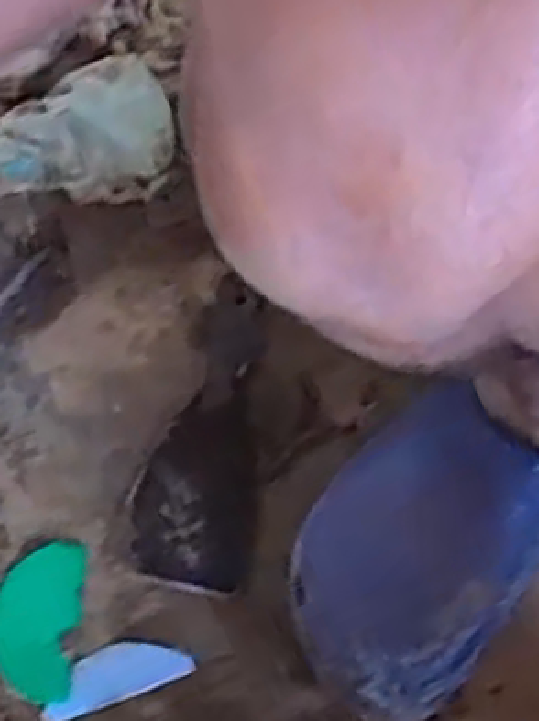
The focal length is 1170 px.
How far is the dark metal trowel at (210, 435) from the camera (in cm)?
64.3
